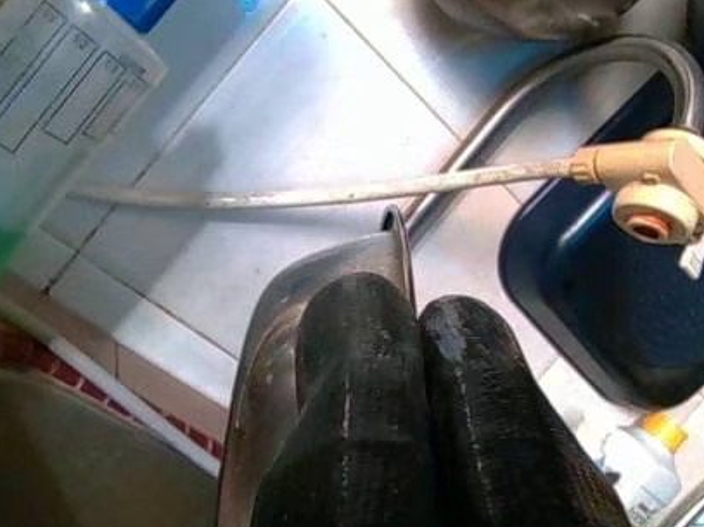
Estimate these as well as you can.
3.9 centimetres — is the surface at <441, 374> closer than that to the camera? no
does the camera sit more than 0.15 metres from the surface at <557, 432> no
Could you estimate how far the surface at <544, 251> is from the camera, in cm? 52.0 centimetres
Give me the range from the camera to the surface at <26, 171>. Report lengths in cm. 25.8 centimetres
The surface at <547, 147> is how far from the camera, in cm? 52.6 centimetres
